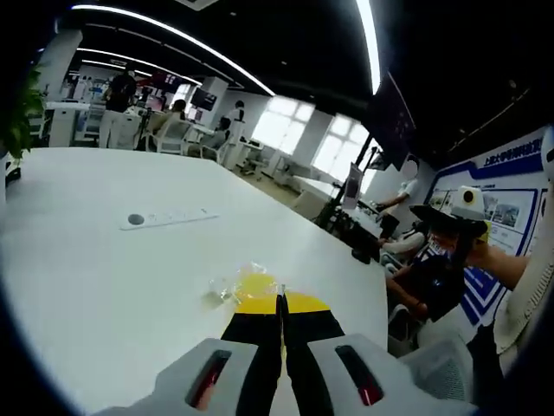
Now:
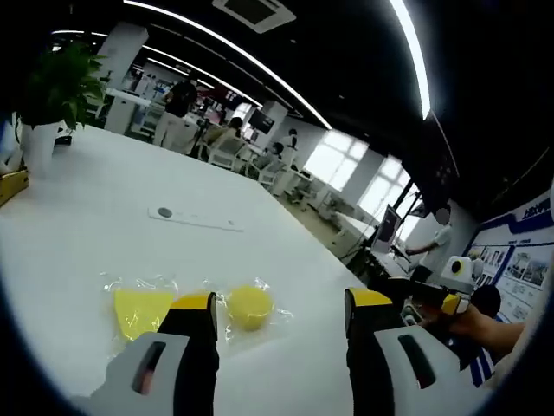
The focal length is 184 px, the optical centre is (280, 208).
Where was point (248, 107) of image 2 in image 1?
[187, 87]
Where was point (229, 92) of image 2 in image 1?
[168, 75]
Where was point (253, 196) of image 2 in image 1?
[216, 178]
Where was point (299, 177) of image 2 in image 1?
[248, 147]
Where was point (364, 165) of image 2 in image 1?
[313, 126]
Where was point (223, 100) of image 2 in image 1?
[163, 85]
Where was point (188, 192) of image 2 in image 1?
[152, 190]
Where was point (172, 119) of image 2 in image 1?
[114, 116]
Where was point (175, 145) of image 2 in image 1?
[120, 142]
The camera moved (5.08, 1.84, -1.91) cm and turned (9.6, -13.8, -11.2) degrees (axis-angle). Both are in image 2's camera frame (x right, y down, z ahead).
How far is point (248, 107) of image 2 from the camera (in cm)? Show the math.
In image 1: (187, 87)
Lens distortion: too large to triangulate
Depth by eye ≈ 607.9 cm
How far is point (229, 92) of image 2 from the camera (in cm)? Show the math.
In image 1: (168, 75)
Lens distortion: too large to triangulate
Depth by eye ≈ 273.8 cm
